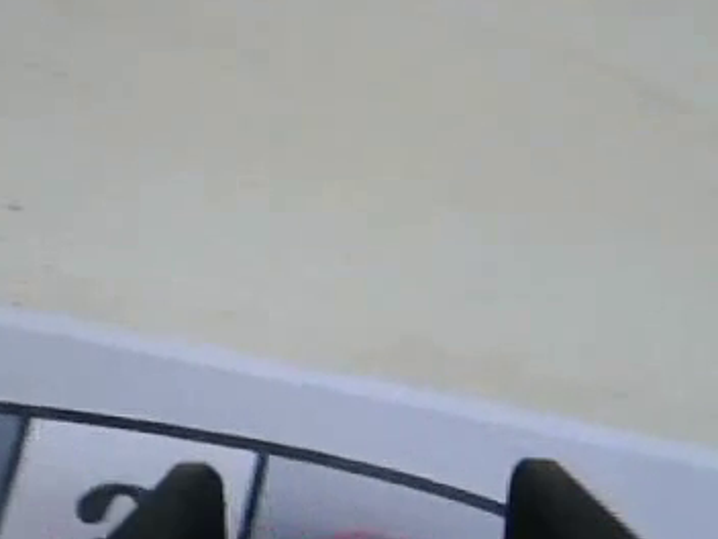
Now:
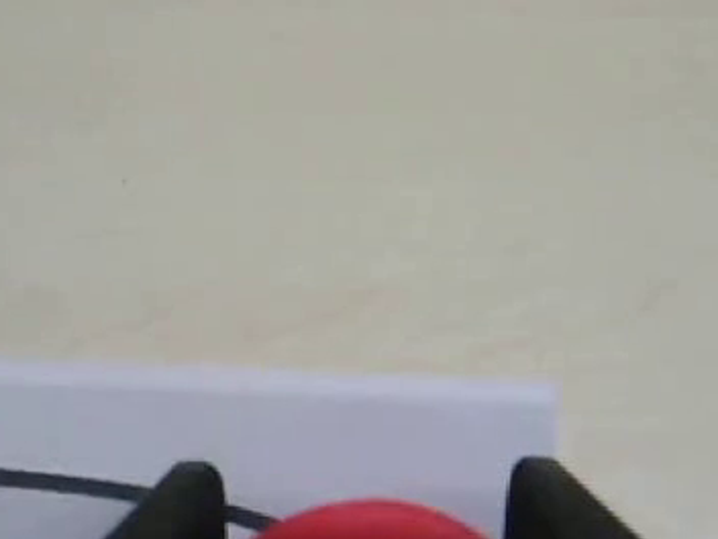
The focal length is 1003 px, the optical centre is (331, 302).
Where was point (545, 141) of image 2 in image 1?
out of view
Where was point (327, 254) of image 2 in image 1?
[638, 341]
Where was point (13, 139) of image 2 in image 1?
[403, 209]
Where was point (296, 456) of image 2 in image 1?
[604, 496]
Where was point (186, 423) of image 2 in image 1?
[524, 457]
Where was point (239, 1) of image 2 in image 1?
[586, 118]
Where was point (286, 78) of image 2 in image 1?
[618, 190]
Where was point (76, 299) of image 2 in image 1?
[445, 345]
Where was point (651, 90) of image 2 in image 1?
out of view
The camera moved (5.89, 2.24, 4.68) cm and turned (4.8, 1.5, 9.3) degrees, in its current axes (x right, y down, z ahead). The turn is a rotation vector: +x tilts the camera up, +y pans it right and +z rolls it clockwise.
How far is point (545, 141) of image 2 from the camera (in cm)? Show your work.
Match in image 1: out of view, so can't triangulate
Depth ~ 16.3 cm
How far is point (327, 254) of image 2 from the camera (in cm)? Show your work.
Match in image 1: (638, 341)
Lens distortion: small
Corrected for the turn = (638, 341) rotated by (-4.8, -1.5, -9.3) degrees = (620, 377)
Parallax in x = 620 - 327 = 293 px
Pixels from centre = 620 - 331 = 289 px
Depth = (focal length * move right - pixels from centre * move ahead) / parallax = (1003 * 5.89 - 289 * 4.68) / 293 = (5907.67 - 1352.52) / 293 = 4555.15 / 293 = 15.5 cm
